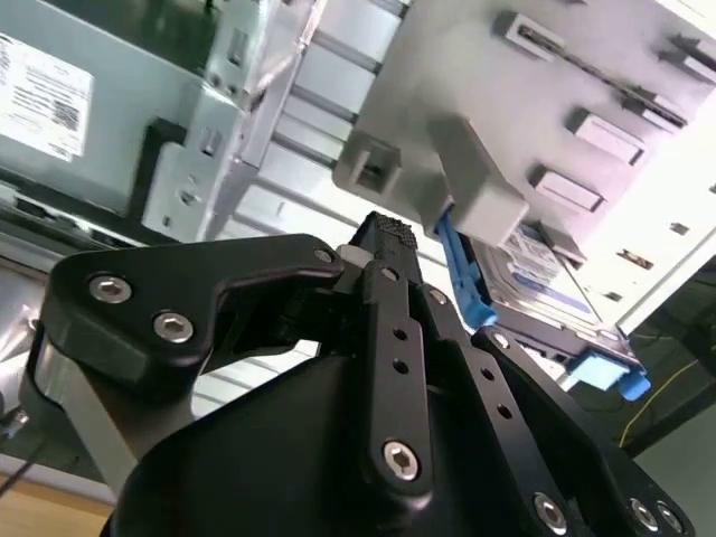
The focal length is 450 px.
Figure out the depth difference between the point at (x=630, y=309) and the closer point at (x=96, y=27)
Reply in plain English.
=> 255 mm behind.
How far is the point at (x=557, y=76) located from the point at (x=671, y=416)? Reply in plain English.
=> roughly 1824 mm
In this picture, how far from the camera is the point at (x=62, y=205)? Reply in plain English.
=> It's roughly 200 mm from the lens.
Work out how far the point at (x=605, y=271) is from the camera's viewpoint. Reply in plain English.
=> I'd estimate 401 mm.
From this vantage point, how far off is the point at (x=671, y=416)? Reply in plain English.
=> 1636 mm, roughly.
